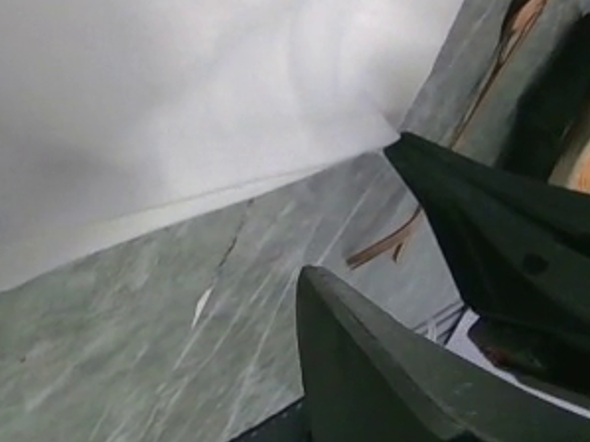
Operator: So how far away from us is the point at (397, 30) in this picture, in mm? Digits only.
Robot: 290
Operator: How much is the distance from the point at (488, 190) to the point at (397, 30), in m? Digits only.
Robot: 0.068
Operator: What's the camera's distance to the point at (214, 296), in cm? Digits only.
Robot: 31.4
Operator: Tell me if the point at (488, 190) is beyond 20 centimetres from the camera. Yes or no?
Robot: yes
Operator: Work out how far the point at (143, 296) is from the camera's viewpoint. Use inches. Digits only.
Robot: 10.3
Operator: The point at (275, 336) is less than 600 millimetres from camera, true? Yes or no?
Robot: yes
